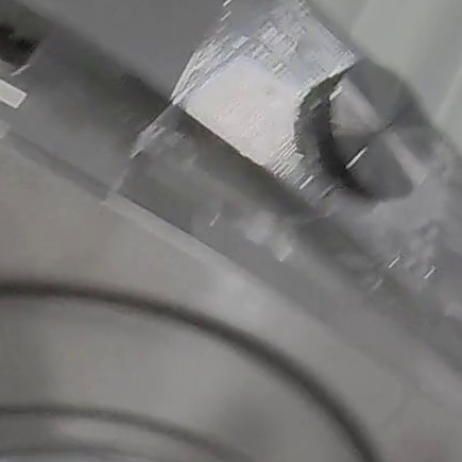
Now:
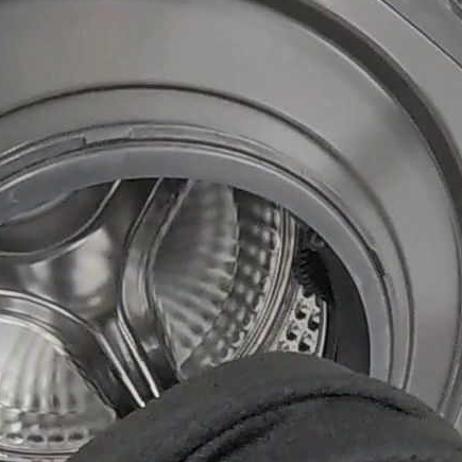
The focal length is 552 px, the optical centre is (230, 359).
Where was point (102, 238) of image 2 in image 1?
hidden
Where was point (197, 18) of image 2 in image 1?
[87, 336]
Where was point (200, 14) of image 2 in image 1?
[90, 331]
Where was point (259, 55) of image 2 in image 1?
[157, 370]
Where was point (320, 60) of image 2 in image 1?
[226, 369]
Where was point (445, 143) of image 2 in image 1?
[363, 440]
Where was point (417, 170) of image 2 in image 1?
out of view
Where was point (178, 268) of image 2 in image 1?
out of view
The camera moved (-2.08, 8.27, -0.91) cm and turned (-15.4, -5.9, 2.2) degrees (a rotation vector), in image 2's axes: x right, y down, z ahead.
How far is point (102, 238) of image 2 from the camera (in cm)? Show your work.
Same point in image 1: hidden, so can't triangulate
Estimated depth ≈ 52.4 cm
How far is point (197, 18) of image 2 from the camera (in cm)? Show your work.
Same point in image 1: (87, 336)
Lens distortion: too large to triangulate
Estimated depth ≈ 21.4 cm
